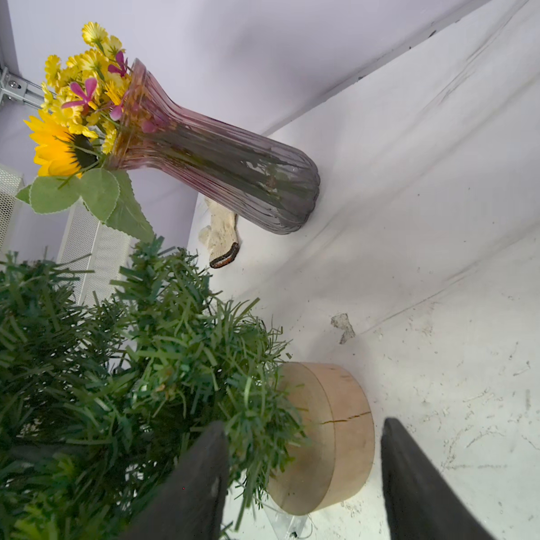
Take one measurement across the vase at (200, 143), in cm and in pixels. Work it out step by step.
Physical size ≈ 21.0 cm
Edges: (122, 112), (318, 191)
Size in pixels = sqrt((318 - 122)^2 + (191 - 112)^2) = 211 px
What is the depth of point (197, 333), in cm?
14.8
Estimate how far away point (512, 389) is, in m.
0.188
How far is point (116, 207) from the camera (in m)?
0.324
